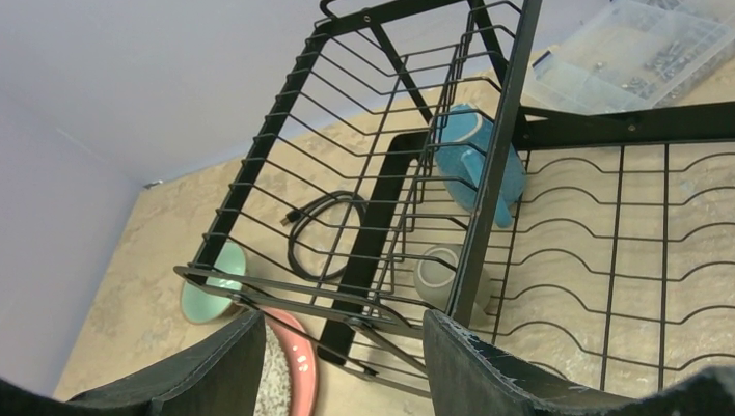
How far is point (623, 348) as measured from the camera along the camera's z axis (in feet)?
1.195

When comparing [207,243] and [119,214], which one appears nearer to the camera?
[207,243]

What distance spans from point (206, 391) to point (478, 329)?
1.245 ft

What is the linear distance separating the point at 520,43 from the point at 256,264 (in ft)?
1.642

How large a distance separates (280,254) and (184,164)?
40.1 centimetres

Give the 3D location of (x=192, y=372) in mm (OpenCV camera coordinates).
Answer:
(-33, 31, 83)

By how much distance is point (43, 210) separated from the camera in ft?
2.654

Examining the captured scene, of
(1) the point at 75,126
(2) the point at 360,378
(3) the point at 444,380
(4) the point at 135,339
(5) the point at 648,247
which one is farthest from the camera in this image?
(1) the point at 75,126

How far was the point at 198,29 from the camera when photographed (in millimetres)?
641

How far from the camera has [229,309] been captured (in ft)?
1.891

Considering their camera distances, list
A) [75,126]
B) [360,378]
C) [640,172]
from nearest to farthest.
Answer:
[640,172], [360,378], [75,126]

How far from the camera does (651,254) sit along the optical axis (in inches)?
15.32

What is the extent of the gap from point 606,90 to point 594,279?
0.208 m

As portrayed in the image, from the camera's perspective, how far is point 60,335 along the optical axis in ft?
2.606

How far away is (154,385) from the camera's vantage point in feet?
0.246

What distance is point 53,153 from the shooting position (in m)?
0.845

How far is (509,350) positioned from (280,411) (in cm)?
25.9

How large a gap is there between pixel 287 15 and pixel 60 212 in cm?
60.0

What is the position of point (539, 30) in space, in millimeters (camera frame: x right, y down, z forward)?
(221, -229, 587)

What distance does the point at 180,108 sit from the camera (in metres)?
0.779

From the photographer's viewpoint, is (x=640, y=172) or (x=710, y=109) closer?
(x=710, y=109)

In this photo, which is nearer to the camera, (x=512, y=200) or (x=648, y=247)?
(x=648, y=247)

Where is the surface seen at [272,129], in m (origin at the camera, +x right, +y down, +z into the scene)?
(-0.079, -0.065, 0.371)
